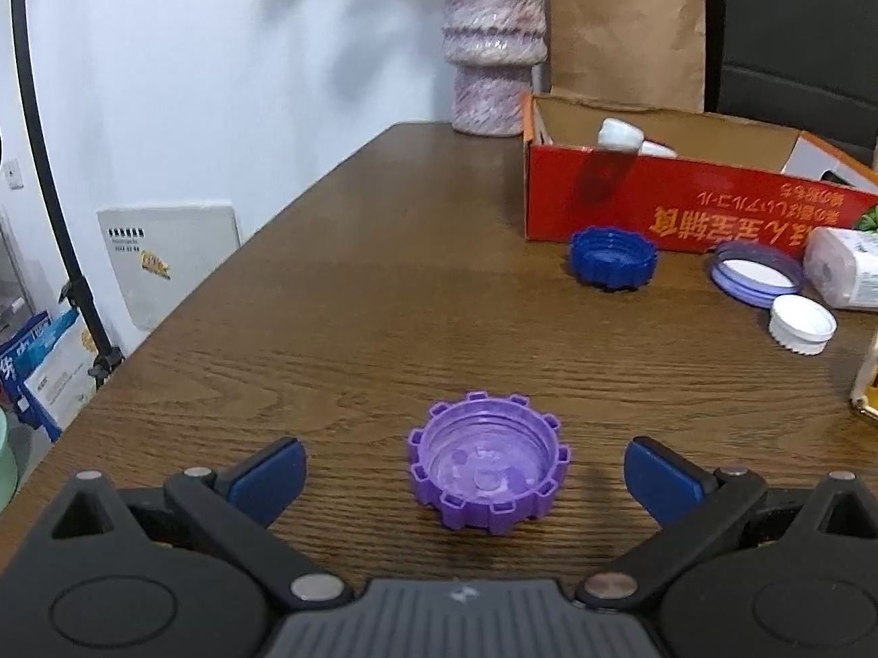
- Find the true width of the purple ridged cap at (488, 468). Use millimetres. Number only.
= 53
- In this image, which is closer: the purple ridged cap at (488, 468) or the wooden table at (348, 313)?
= purple ridged cap
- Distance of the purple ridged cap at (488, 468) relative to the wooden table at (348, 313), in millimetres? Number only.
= 141
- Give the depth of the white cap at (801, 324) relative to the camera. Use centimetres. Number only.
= 23.0
